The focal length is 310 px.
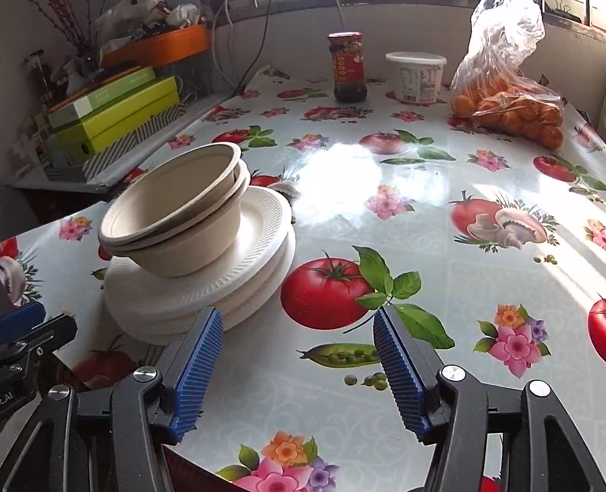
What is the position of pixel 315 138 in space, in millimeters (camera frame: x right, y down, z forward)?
(18, -154, 429)

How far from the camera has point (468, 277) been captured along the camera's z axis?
21.6cm

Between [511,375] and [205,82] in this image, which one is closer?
[511,375]

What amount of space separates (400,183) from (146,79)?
24.71 inches

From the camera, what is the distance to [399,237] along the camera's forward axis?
259 mm

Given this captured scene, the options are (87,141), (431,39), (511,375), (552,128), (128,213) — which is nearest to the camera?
(511,375)

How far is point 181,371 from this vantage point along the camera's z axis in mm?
77

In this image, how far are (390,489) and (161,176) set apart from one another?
0.301m

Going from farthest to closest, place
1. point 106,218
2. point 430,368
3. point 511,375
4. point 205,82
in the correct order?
point 205,82 > point 106,218 > point 511,375 > point 430,368

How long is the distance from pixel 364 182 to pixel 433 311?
0.566ft

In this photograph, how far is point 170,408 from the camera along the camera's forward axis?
0.068 m

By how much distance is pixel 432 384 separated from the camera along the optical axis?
72 millimetres

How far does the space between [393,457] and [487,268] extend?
0.160 m

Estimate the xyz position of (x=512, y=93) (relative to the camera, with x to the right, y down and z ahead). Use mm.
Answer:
(334, -235, 365)

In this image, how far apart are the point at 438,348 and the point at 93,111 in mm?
676

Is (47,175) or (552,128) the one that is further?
(47,175)

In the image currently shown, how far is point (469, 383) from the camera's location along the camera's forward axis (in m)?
0.069

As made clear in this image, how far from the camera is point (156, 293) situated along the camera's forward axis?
218mm

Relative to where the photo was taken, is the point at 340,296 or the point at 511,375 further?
the point at 340,296

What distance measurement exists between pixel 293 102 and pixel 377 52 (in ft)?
0.797

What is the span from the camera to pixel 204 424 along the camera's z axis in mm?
161

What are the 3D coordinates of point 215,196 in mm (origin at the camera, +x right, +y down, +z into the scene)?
(-56, -31, 190)

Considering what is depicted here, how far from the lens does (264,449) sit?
147mm
